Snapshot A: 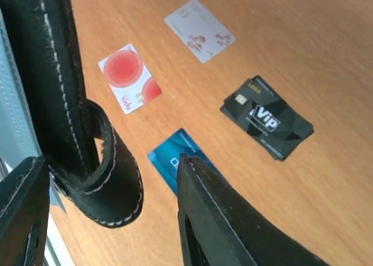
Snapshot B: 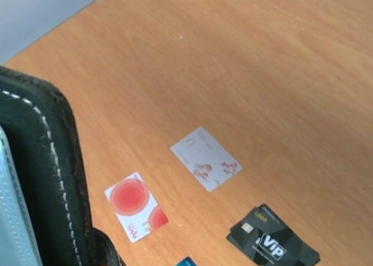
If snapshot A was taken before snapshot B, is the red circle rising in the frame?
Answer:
No
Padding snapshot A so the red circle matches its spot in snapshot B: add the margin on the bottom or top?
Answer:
Top
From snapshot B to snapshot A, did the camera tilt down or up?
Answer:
Down
